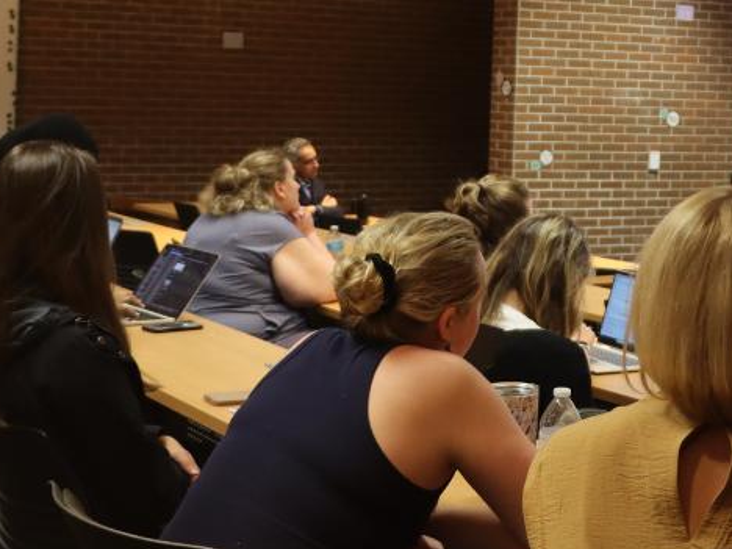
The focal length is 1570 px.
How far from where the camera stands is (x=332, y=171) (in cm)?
1198

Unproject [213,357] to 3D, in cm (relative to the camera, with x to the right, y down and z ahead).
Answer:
(-43, 24, 461)

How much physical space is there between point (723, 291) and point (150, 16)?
9.85 meters

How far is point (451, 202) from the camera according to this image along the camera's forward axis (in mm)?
5324

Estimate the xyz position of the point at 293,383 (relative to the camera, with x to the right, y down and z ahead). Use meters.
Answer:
(-0.11, 0.17, 2.51)

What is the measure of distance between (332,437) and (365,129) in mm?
9747

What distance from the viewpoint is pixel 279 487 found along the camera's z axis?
2430mm

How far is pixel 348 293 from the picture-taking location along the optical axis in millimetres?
2541

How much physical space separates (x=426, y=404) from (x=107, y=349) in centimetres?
91

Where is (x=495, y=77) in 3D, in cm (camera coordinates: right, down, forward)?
(86, -132, 1049)

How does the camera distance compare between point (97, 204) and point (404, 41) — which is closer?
point (97, 204)

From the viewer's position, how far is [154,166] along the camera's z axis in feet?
37.5

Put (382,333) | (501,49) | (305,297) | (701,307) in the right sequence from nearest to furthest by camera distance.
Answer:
1. (701,307)
2. (382,333)
3. (305,297)
4. (501,49)

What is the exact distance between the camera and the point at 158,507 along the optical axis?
307 cm

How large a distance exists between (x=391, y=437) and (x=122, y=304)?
10.4ft

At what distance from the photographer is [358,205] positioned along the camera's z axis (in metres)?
9.19

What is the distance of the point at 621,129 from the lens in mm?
10690

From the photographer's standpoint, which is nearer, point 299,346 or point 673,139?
point 299,346

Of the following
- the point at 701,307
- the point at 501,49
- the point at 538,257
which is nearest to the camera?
the point at 701,307

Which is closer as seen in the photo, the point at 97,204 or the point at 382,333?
the point at 382,333

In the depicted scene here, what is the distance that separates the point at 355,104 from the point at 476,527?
9.48m

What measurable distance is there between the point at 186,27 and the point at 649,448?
988 centimetres

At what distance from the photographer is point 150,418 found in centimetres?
456
